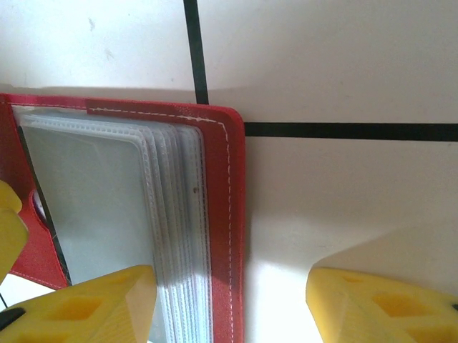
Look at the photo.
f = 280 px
Is the gap between the fingertips and the red cover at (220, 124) smaller than 30 mm?
No.
